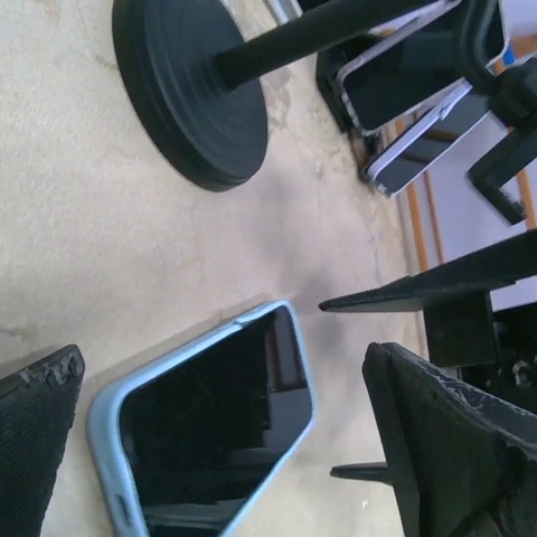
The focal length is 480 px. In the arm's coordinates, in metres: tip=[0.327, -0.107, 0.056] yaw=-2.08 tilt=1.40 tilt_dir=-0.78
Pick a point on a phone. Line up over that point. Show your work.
Phone: at (200, 422)
Where the gripper would land: (129, 371)
Offset right in the picture ≈ 0.036 m
Offset up in the picture ≈ -0.014 m
Picture right, in the arm's axes = (cos(yaw), sin(yaw)) = (cos(-2.08), sin(-2.08)) = (-0.487, -0.873)
Picture up, in the arm's axes = (-sin(yaw), cos(yaw)) = (0.873, -0.487)
Move = offset right × picture right + offset up × picture up = 0.036 × (-0.487, -0.873) + (-0.014) × (0.873, -0.487) = (-0.030, -0.025) m
Goal = tip + move = (0.327, -0.107) + (-0.030, -0.025) = (0.297, -0.132) m
Distance to move = √((-0.030)² + (-0.025)²) = 0.039 m
Lined up before the move (within 0.02 m)? 0.039 ≥ 0.02, so no
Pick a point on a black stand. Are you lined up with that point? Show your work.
Black stand: at (190, 64)
Where the gripper would land: (129, 371)
Offset right in the picture ≈ 0.001 m
Offset up in the picture ≈ 0.139 m
Picture right, in the arm's axes = (cos(yaw), sin(yaw)) = (cos(-2.08), sin(-2.08)) = (-0.487, -0.873)
Picture up, in the arm's axes = (-sin(yaw), cos(yaw)) = (0.873, -0.487)
Move = offset right × picture right + offset up × picture up = 0.001 × (-0.487, -0.873) + 0.139 × (0.873, -0.487) = (0.121, -0.069) m
Goal = tip + move = (0.327, -0.107) + (0.121, -0.069) = (0.448, -0.176) m
Distance to move = √(0.121² + (-0.069)²) = 0.139 m
Lined up (within 0.02 m)? 0.139 ≥ 0.02, so no
